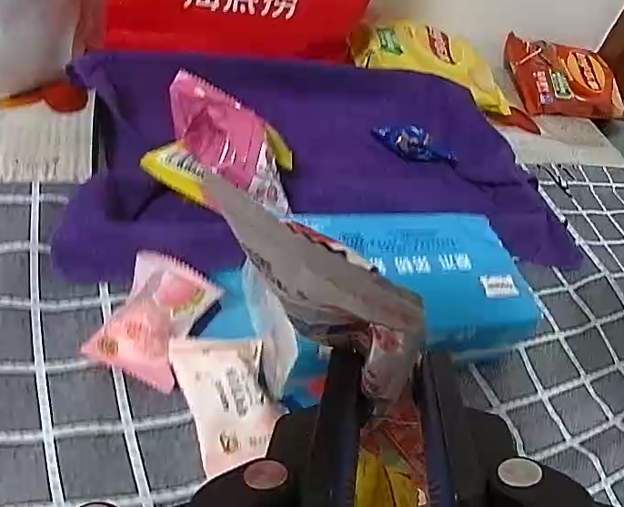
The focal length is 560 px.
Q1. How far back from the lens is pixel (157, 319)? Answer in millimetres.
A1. 286 mm

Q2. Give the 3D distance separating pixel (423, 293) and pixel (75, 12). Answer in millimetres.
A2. 360 mm

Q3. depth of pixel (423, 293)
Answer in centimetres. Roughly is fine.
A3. 30 cm

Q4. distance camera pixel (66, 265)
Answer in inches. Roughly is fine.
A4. 12 in

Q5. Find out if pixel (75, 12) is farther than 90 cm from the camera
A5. no

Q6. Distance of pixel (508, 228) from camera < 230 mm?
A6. no

